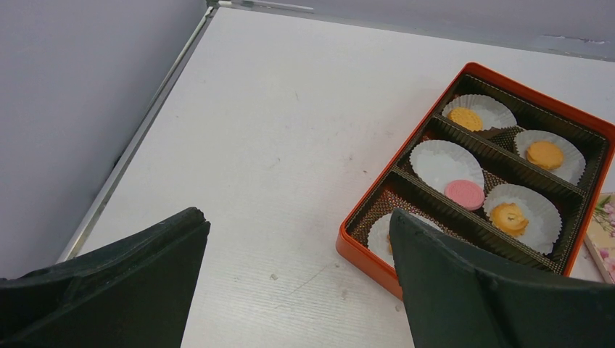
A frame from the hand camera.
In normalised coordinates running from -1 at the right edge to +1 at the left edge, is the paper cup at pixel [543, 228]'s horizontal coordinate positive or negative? negative
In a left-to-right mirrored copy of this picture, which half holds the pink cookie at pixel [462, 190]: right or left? left
